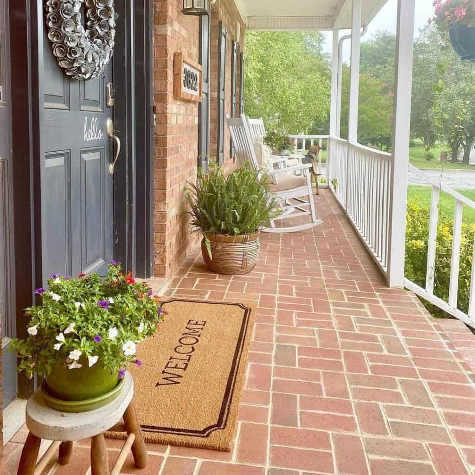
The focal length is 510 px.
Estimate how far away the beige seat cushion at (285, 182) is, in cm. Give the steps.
Opposite edges: (269, 184), (305, 177)
Actual span ≈ 36.5 cm
Span in pixels = √((305 - 269)² + (184 - 177)²) = 37 px
Distance from the camera = focal length · actual span / span in pixels = 510 · 36.5 / 37 = 503.1 cm
